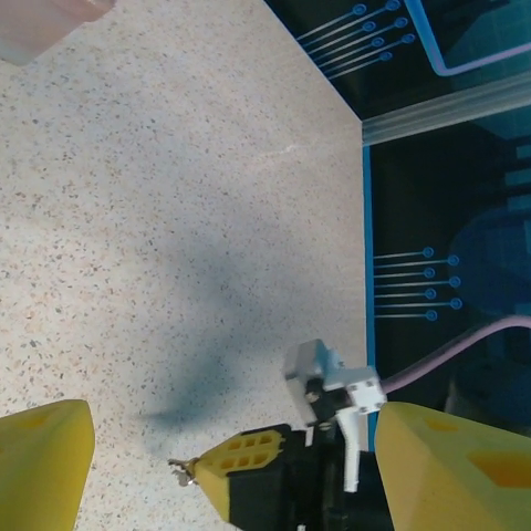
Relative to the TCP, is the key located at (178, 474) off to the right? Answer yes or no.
No.
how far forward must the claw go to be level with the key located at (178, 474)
Something like 16.4 centimeters.
